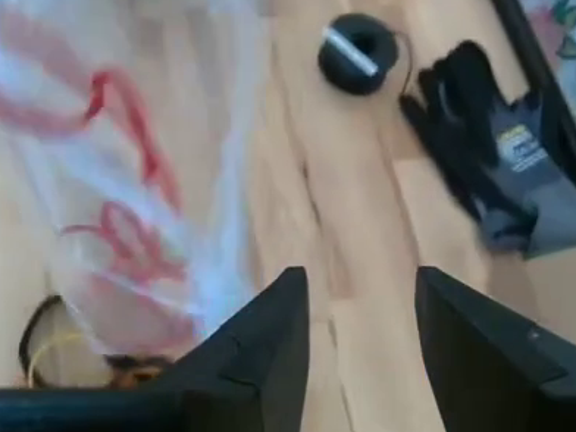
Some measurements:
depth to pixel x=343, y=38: 41.7 centimeters
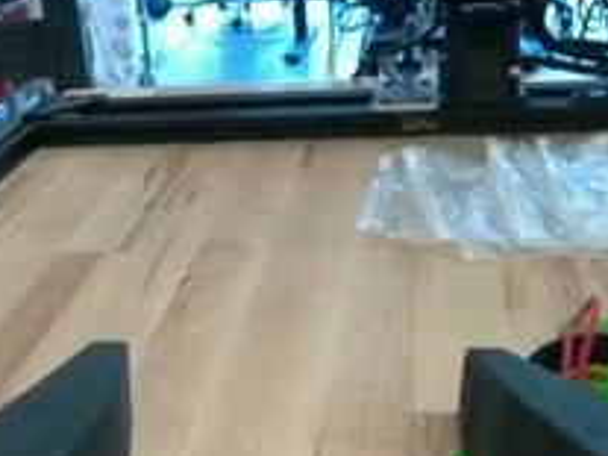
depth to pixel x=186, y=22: 416.5 centimeters
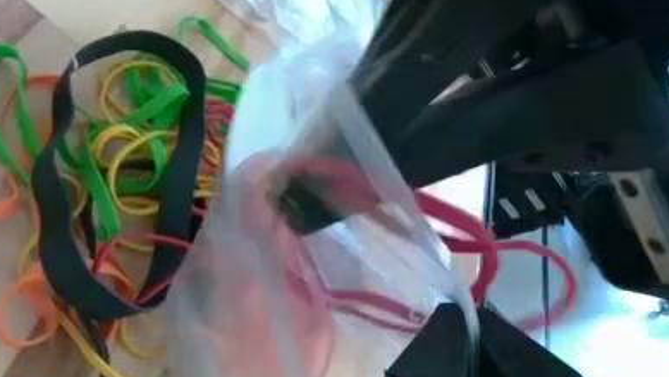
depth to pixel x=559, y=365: 7.2 centimeters
